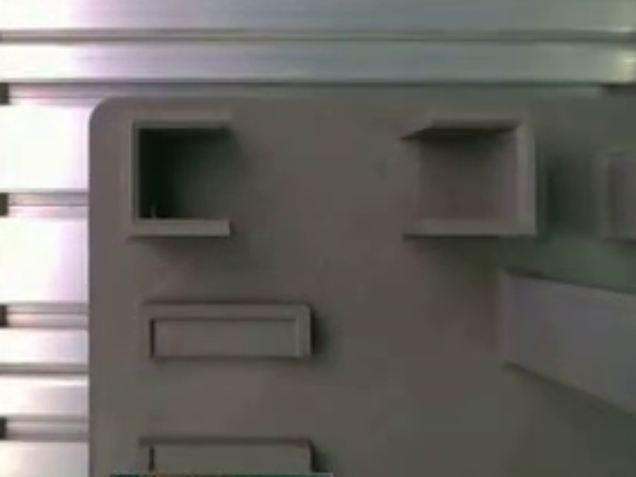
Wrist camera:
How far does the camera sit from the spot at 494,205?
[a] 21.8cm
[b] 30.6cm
[b] 30.6cm
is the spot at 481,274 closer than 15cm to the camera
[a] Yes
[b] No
[b] No
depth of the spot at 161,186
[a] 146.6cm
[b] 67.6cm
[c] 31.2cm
[c] 31.2cm
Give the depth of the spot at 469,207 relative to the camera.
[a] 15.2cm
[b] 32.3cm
[b] 32.3cm
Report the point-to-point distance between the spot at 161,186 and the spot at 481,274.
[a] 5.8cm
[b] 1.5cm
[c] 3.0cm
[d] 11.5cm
[d] 11.5cm
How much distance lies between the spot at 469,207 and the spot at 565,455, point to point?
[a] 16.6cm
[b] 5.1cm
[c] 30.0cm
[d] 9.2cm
[d] 9.2cm
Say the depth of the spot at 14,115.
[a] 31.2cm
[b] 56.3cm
[a] 31.2cm
